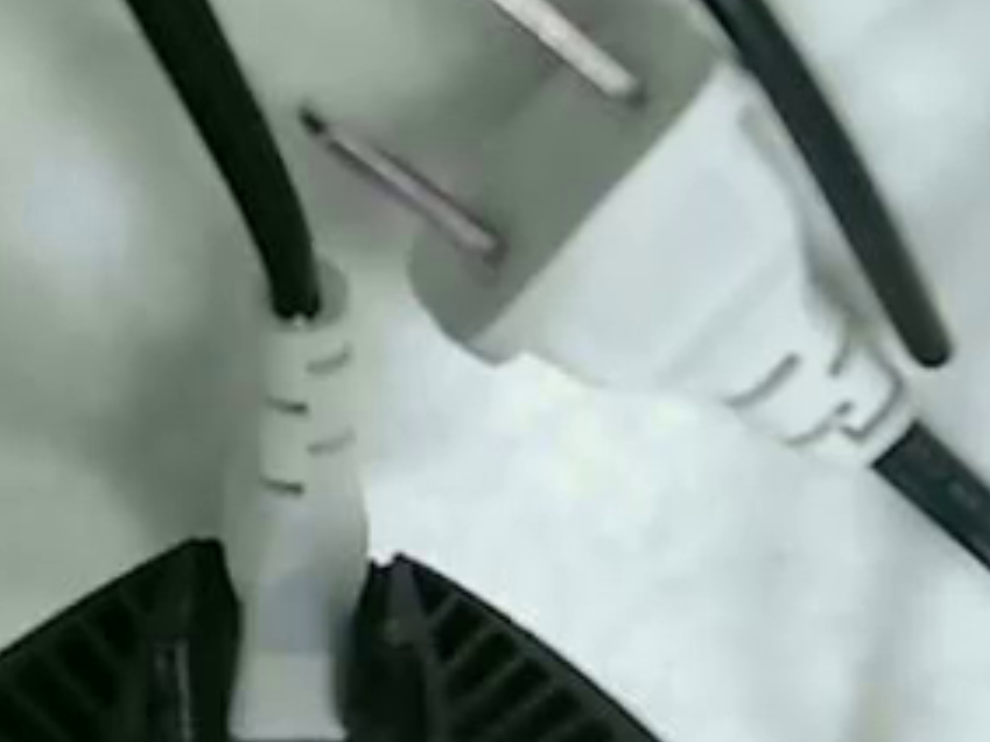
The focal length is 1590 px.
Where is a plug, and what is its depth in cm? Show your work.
Location: (620, 232)
Edges: (569, 373), (691, 26)
Apparent span = √((691 − 569)² + (373 − 26)²) = 368 px
Real span ≈ 2.3 cm
Depth = focal length × real span ÷ apparent span = 1590 × 2.3 ÷ 368 = 9.9 cm
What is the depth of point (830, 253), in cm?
11.5
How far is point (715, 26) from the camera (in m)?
0.101
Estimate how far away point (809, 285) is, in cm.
10.6
